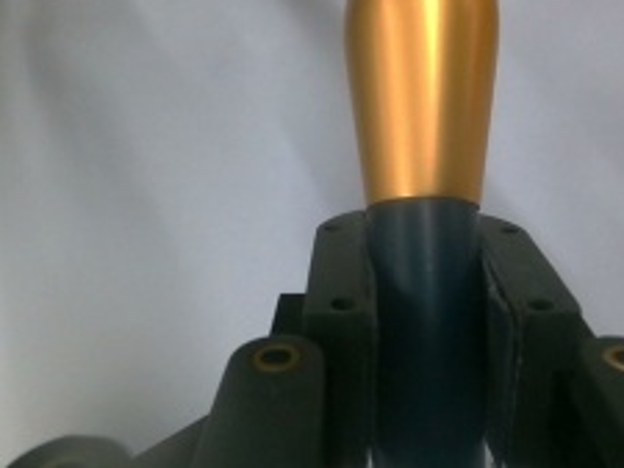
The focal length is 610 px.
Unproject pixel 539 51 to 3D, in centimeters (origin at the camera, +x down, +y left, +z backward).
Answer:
(-6.0, -7.5, -19.1)

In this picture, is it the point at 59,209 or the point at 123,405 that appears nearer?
the point at 123,405

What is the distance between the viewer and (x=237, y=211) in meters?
0.195

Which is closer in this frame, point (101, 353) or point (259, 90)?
point (101, 353)

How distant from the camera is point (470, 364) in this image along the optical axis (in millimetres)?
75

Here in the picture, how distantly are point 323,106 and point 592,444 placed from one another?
16.2 centimetres

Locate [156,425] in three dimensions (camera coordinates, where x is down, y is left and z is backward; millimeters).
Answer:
(51, 41, -167)

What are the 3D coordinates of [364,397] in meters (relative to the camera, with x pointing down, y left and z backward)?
(0.019, -0.006, -0.070)

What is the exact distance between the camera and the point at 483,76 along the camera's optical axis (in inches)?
3.03

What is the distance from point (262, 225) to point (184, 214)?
0.094 feet

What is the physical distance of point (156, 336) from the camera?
18.1cm

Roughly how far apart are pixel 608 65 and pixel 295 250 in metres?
0.114

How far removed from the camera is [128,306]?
188mm

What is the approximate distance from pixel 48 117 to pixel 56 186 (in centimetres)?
3.7

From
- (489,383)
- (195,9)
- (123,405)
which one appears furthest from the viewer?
(195,9)

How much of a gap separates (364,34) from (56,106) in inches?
7.81

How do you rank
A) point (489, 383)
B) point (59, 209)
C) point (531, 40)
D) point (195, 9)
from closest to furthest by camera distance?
point (489, 383), point (531, 40), point (59, 209), point (195, 9)

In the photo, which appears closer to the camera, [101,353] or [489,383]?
[489,383]

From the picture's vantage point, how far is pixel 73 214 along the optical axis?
21.4 centimetres

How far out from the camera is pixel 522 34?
0.196m

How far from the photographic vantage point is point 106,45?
0.840 feet

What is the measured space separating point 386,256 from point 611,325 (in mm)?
95

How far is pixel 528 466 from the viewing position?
2.81 inches
